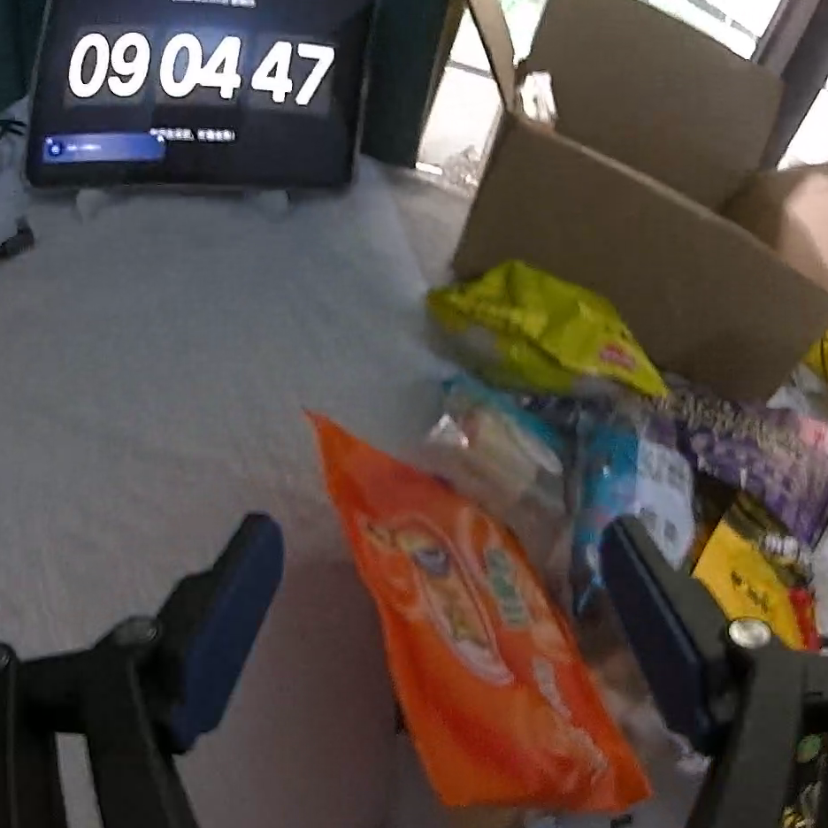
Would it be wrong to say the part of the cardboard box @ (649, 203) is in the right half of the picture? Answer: no
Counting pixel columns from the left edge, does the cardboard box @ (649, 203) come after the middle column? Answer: yes
